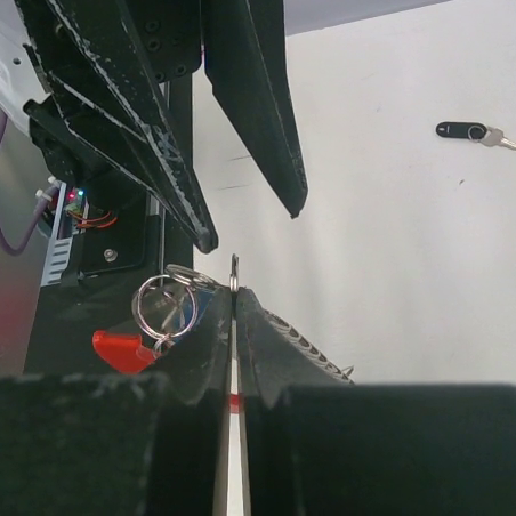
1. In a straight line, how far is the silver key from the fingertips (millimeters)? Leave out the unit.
415
